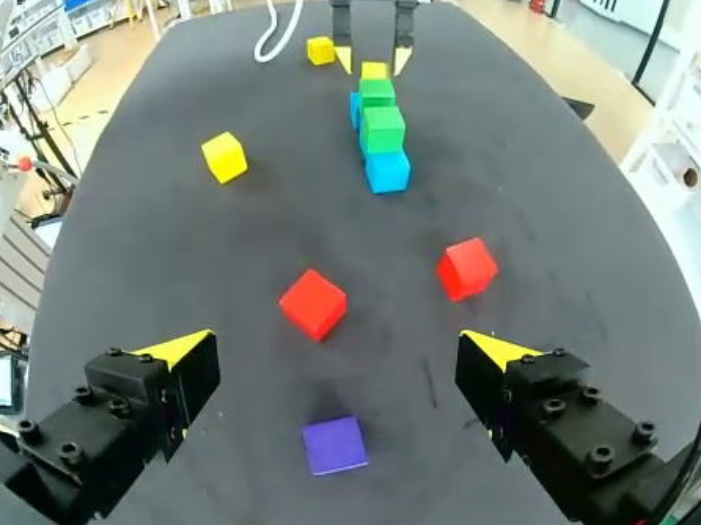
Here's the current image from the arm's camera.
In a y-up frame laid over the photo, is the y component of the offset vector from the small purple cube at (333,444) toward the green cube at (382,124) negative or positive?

Positive.

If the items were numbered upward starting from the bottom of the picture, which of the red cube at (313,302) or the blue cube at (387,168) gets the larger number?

The blue cube.

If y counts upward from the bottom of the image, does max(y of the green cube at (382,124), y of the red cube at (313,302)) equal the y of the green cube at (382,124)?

Yes.

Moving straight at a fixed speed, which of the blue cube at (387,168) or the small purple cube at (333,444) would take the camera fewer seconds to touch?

The small purple cube.

